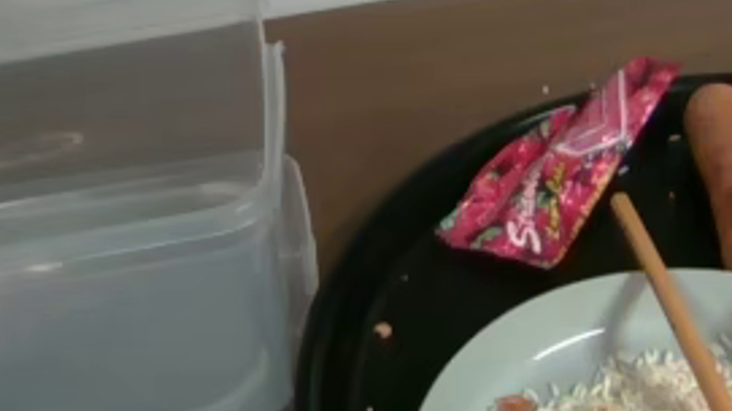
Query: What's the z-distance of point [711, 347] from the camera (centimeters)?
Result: 32 cm
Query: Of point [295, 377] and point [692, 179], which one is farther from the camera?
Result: point [692, 179]
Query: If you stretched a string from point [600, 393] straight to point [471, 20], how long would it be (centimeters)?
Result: 33 cm
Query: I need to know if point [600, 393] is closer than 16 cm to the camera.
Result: no
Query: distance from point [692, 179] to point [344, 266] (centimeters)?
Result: 17 cm
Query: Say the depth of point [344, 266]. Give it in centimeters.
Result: 36 cm
